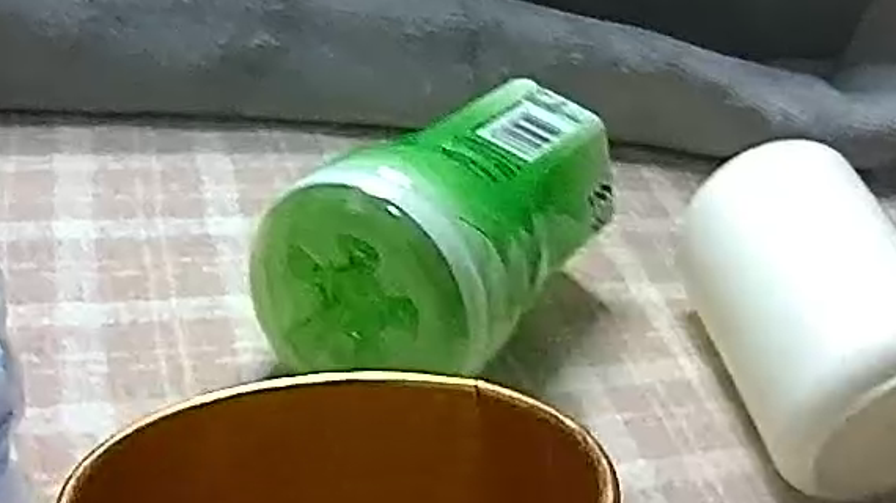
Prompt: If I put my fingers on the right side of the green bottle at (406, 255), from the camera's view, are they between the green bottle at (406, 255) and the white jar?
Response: Yes

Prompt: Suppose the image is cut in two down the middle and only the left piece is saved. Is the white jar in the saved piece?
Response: No

